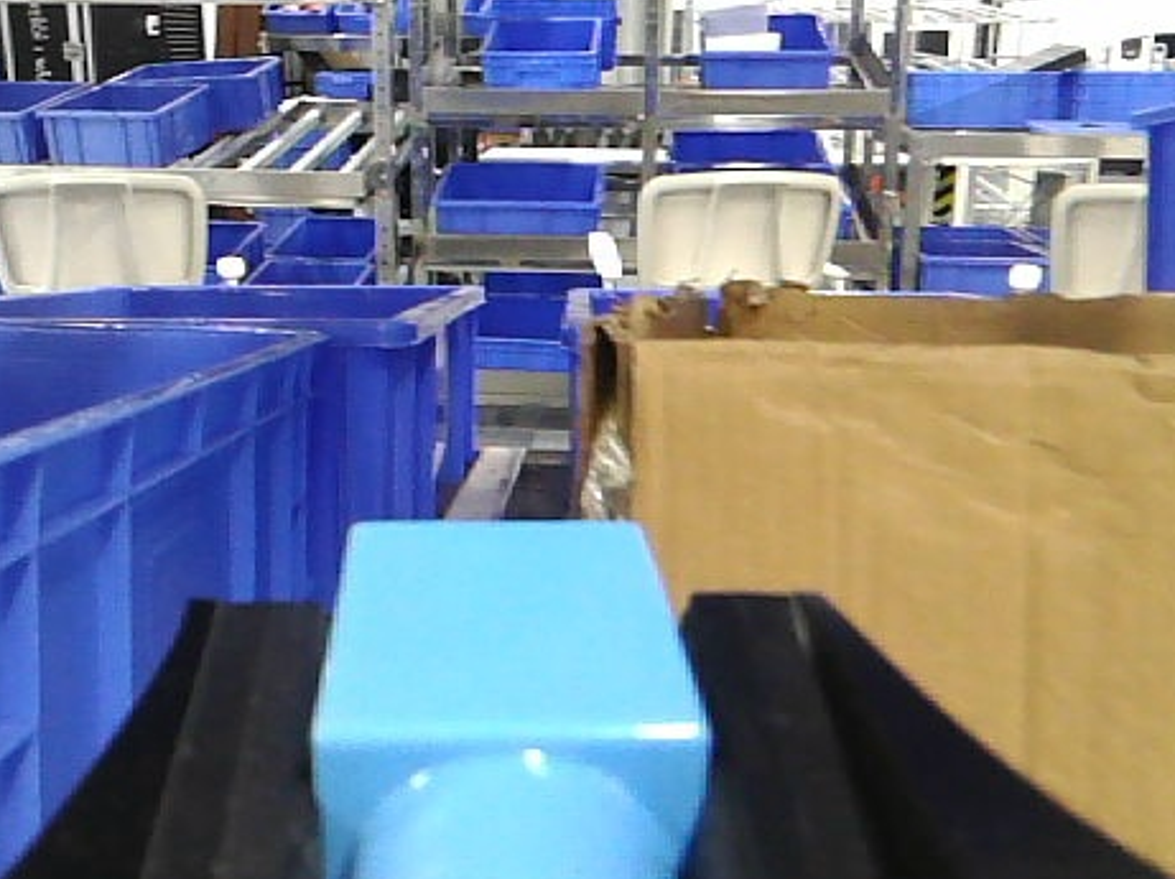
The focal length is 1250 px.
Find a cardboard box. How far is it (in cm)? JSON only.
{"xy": [1051, 495], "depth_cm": 33.8}
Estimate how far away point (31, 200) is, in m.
2.242
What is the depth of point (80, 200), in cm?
227.5
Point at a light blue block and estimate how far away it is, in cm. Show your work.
Location: (513, 732)
Opposite edges: (314, 760), (707, 760)
Span in the image = 707 - 314 = 393 px
Actual span ≈ 2.7 cm
Depth = focal length × actual span / span in the image = 1250 × 2.7 / 393 = 8.6 cm
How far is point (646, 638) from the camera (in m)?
0.100
